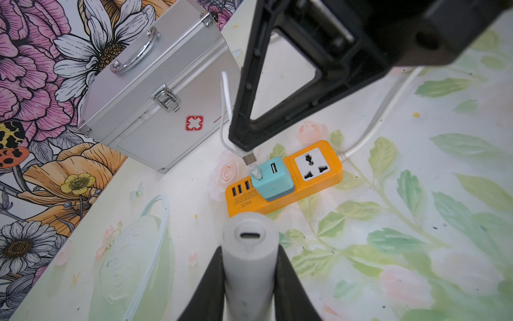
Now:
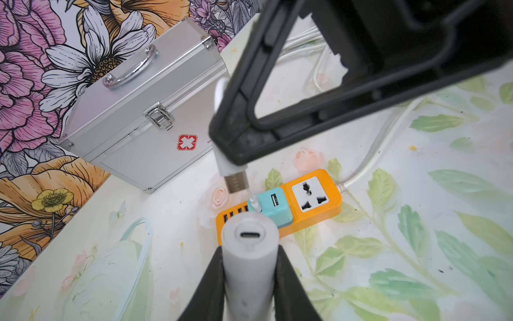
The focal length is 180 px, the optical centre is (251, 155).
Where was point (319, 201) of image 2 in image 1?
[320, 170]
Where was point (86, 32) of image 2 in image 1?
[88, 19]
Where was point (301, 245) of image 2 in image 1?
[304, 211]
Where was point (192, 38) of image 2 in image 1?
[192, 17]
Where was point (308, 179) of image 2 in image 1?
[311, 150]
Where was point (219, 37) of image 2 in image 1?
[220, 12]
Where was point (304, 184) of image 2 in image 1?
[307, 155]
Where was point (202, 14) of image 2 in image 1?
out of view
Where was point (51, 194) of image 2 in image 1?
[76, 178]
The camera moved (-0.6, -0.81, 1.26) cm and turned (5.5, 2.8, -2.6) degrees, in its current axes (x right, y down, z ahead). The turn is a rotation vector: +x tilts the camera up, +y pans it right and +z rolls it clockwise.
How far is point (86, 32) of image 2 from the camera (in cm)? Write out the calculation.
In image 1: (88, 19)
Lens distortion: small, but non-square pixels can throw off triangulation
Depth ≈ 37.9 cm
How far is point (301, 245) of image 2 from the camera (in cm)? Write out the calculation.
In image 1: (304, 211)
Lens distortion: small, but non-square pixels can throw off triangulation
Depth ≈ 22.2 cm
